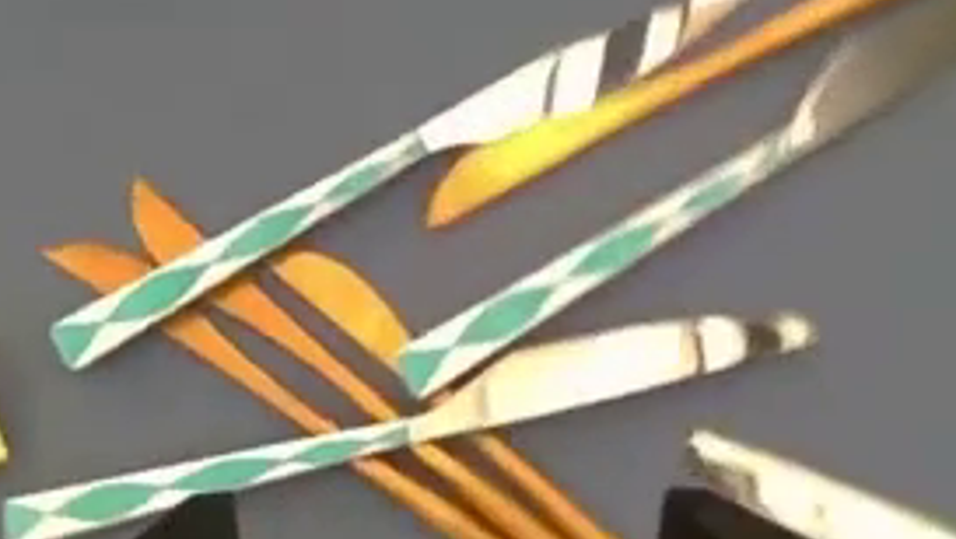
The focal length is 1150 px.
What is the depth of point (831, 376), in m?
0.30
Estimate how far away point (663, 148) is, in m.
0.32
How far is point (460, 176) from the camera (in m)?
0.32
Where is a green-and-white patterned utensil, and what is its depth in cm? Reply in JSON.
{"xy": [579, 68], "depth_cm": 32.0}
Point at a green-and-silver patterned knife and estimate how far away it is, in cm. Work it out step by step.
Pixel: (565, 376)
Edges: (4, 518), (801, 315)
Size in the image = √((801 - 4)² + (518 - 315)²) = 822 px
True size ≈ 22.8 cm
Distance from the camera = focal length × true size / size in the image = 1150 × 22.8 / 822 = 31.9 cm
